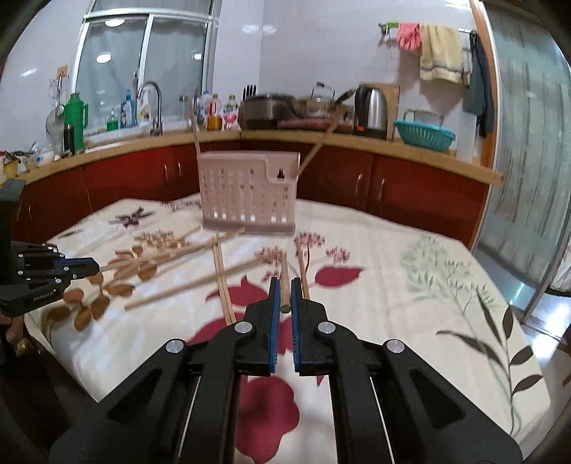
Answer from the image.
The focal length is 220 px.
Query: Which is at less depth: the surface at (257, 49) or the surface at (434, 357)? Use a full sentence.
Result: Between the surface at (257, 49) and the surface at (434, 357), the one that comes first in depth is the surface at (434, 357).
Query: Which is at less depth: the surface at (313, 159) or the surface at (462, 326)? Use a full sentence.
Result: Between the surface at (313, 159) and the surface at (462, 326), the one that comes first in depth is the surface at (462, 326).
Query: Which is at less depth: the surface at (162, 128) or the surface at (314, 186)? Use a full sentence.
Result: Between the surface at (162, 128) and the surface at (314, 186), the one that comes first in depth is the surface at (314, 186).
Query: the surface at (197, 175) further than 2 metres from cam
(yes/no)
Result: No.
